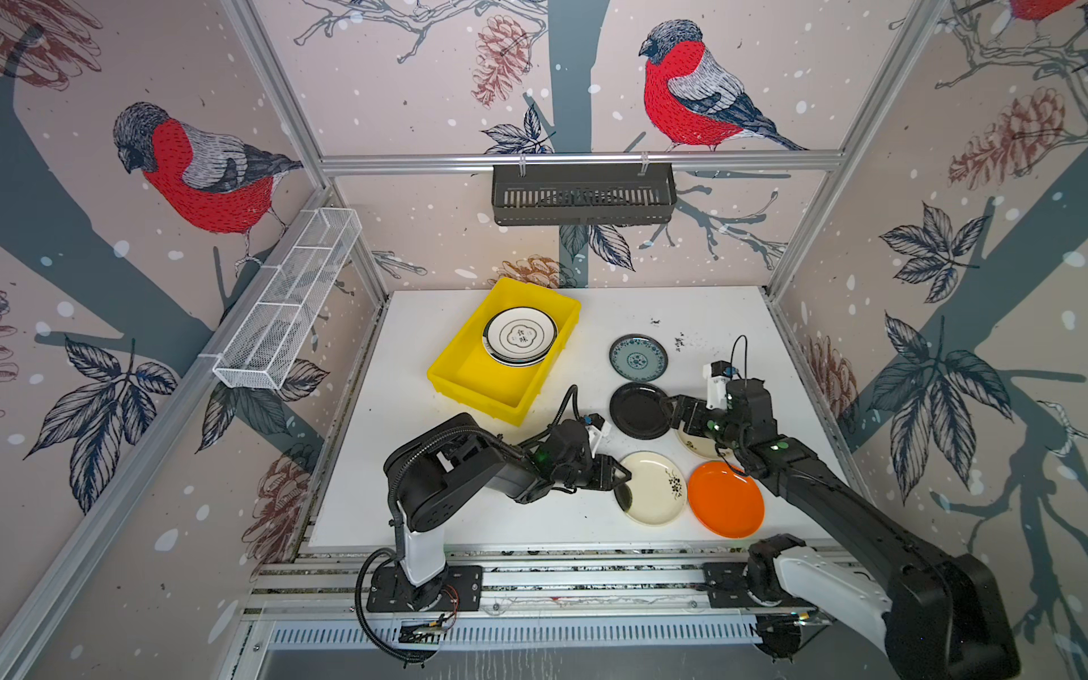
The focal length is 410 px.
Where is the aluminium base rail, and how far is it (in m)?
(304, 599), 0.740 m
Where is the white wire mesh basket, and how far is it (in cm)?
(318, 247), 91.1 cm
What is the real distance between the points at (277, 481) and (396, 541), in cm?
44.5
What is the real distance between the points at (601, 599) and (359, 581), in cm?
42.2
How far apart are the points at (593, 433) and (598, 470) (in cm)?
8.3
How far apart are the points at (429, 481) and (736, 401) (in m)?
0.479
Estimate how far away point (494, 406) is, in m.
0.901
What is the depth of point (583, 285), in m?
1.287
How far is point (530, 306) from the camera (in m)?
1.173
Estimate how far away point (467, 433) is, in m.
0.560
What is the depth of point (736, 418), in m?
0.672
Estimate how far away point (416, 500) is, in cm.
47.2
